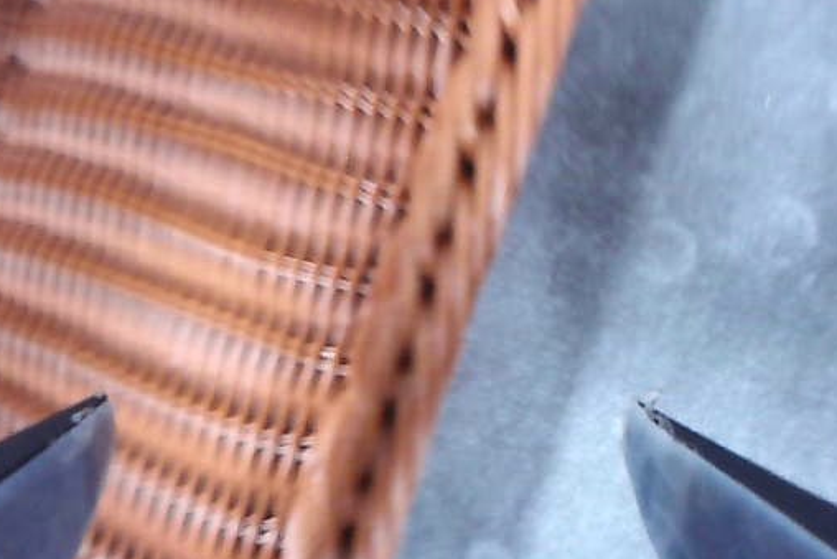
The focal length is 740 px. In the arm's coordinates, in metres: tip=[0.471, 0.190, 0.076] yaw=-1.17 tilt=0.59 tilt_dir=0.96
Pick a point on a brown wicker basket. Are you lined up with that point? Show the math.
Brown wicker basket: pixel (191, 136)
Going straight down, the gripper lands at: (384, 416)
Error right in the image: about -0.071 m
Error up in the image: about 0.070 m
Image right, in the arm's axes = (cos(yaw), sin(yaw)) = (cos(-1.17), sin(-1.17)) = (0.390, -0.921)
Image up, in the arm's axes = (-sin(yaw), cos(yaw)) = (0.921, 0.390)
Move = error right * image right + error up * image up = -0.071 * (0.390, -0.921) + 0.070 * (0.921, 0.390) = (0.037, 0.093) m
New position = tip + move = (0.471, 0.190) + (0.037, 0.093) = (0.508, 0.283) m
Length of the move = sqrt(0.037^2 + 0.093^2) = 0.100 m
Lined up (within 0.02 m)? 0.100 >= 0.02, so no
